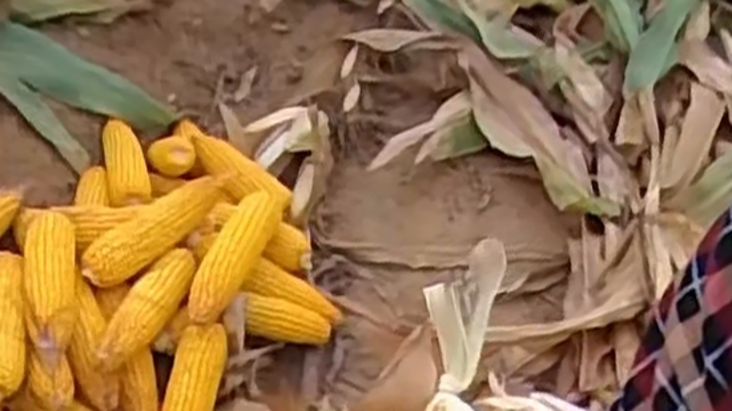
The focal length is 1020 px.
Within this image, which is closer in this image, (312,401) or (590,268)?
(312,401)

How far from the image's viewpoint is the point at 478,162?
1.519 m

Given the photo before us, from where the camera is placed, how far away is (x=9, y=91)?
1299 millimetres

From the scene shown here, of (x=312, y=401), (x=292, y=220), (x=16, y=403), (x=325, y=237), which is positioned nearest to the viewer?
(x=16, y=403)

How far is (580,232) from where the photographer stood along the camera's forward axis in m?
1.366

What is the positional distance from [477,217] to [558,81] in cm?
23.9

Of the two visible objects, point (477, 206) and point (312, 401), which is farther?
point (477, 206)

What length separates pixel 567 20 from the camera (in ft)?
5.819

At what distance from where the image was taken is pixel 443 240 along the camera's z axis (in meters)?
1.452

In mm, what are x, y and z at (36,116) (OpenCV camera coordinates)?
(-424, -115, 1295)

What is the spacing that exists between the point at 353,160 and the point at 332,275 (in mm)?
264

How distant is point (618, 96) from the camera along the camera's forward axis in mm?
1554

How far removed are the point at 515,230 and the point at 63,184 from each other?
0.634 meters

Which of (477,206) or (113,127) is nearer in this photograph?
(113,127)

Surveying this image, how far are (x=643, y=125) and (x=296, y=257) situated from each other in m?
0.516

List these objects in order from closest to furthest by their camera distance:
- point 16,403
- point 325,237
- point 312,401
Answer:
point 16,403
point 312,401
point 325,237

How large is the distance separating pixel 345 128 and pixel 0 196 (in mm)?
542

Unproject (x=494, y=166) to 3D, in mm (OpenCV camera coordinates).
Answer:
(190, -57, 1517)

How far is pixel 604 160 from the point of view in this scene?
56.19 inches

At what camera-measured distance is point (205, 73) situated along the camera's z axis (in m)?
1.525

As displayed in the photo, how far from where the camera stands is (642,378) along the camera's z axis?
0.346 meters

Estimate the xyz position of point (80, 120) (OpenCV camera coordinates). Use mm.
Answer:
(-380, -114, 1342)

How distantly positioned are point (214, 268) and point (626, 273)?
1.607 ft
